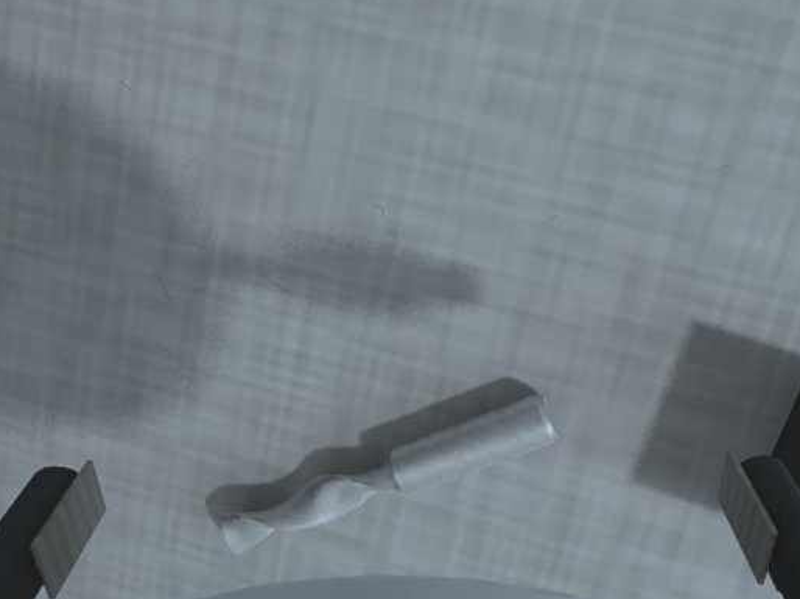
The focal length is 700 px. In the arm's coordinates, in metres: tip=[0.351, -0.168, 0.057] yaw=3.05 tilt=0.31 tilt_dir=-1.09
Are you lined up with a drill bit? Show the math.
Drill bit: pixel (403, 470)
Spot straight below the gripper: (470, 353)
Offset right in the picture ≈ -0.014 m
Offset up in the picture ≈ -0.025 m
Picture right, in the arm's axes = (cos(yaw), sin(yaw)) = (cos(3.05), sin(3.05)) = (-0.996, 0.091)
Picture up, in the arm's axes = (-sin(yaw), cos(yaw)) = (-0.091, -0.996)
Move = offset right * picture right + offset up * picture up = -0.014 * (-0.996, 0.091) + (-0.025) * (-0.091, -0.996) = (0.016, 0.024) m
New position = tip + move = (0.351, -0.168) + (0.016, 0.024) = (0.367, -0.144) m
Length of the move = sqrt(0.016^2 + 0.024^2) = 0.029 m
Lined up (within 0.02 m)? 0.029 >= 0.02, so no
